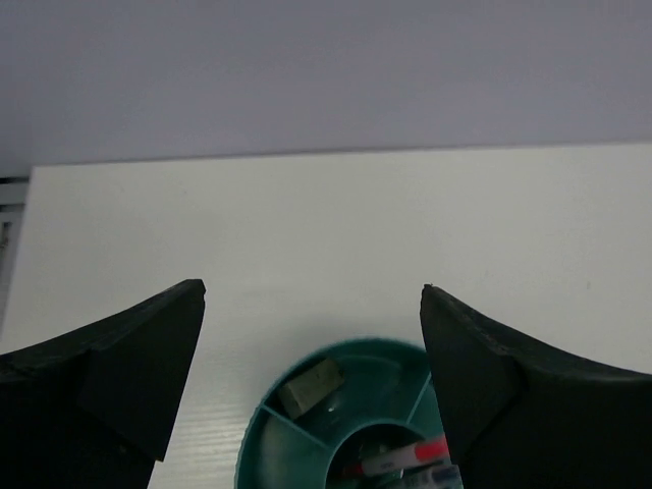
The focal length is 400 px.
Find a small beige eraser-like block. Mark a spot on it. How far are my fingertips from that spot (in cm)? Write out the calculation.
Where the fingertips would meet: at (309, 292), depth ≈ 14.9 cm
Small beige eraser-like block: at (309, 387), depth ≈ 23.3 cm
Ahead = object depth − fingertip depth = 23.3 − 14.9 = 8.4 cm
Right of the fingertips ≈ -0.4 cm
Down from the fingertips ≈ 6.5 cm
Distance = √(ahead² + right² + down²) = √(8.4² + (-0.4)² + 6.5²) = 10.6 cm
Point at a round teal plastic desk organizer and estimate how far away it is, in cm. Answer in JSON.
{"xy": [403, 415], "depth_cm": 21.2}
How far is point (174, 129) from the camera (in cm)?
34.3
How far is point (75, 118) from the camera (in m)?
0.32
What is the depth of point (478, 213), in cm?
36.8
